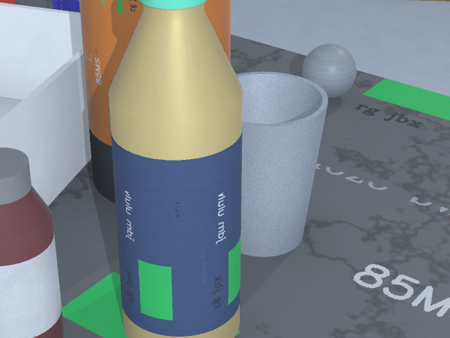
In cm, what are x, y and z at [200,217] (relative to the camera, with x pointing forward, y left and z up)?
(43.7, 1.1, -2.2)

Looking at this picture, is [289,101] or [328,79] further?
[328,79]

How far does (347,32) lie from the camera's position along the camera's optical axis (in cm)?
284.0

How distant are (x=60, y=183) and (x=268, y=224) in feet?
0.481

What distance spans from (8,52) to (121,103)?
1.008 feet

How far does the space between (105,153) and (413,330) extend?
211mm

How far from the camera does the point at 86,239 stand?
0.566 metres

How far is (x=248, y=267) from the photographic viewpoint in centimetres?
54.3

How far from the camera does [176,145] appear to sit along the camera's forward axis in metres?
0.416

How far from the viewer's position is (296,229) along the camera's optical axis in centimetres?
55.0

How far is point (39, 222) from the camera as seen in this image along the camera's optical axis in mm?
448

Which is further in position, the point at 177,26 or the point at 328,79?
the point at 328,79

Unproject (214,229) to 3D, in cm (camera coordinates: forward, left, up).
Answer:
(44.4, 0.5, -2.7)

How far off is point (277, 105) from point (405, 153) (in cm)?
13.4

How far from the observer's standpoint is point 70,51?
0.683 m

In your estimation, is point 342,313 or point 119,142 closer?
point 119,142

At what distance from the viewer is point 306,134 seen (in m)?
0.510
